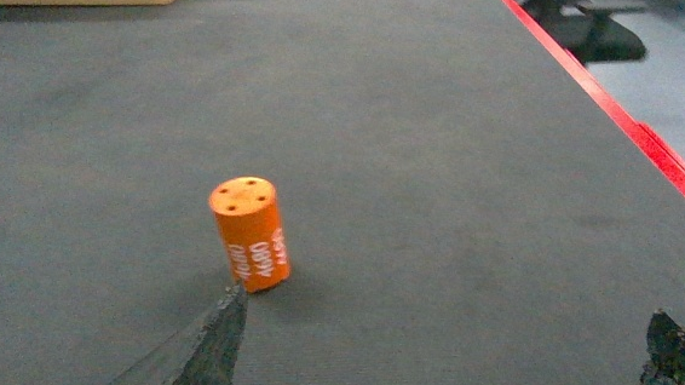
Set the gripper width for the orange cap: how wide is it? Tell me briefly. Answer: From the image, the width of the orange cap is estimated at 41 millimeters.
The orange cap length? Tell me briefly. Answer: Taking its longest dimension, the orange cap measures about 86 millimeters.
